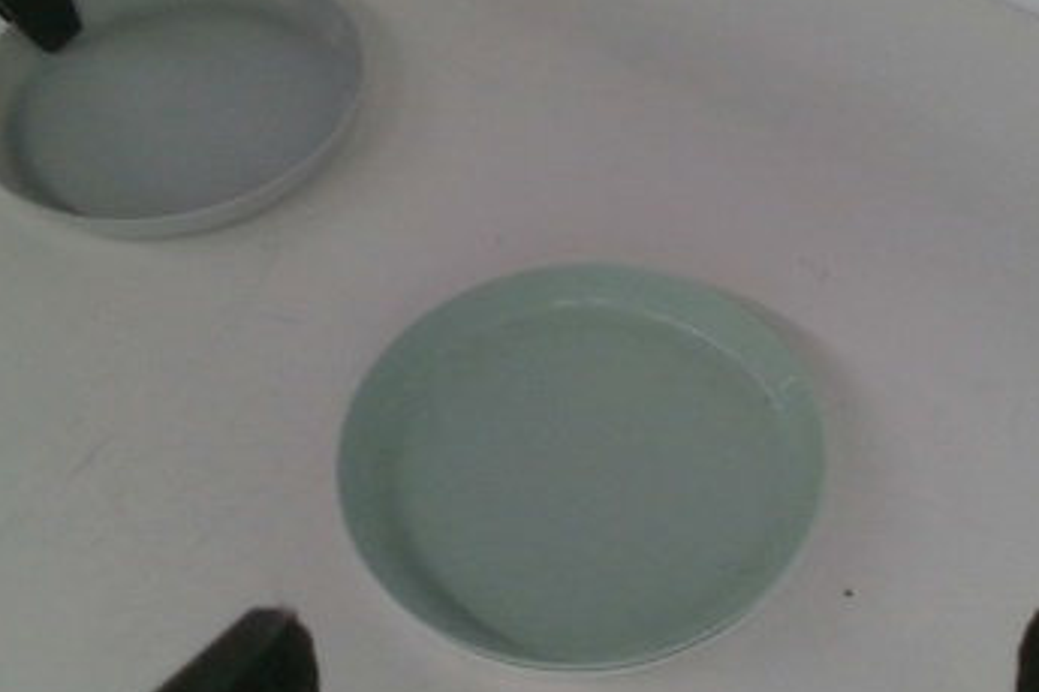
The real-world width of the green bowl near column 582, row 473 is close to 183 mm.
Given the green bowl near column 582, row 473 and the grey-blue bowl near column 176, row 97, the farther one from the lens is the grey-blue bowl.
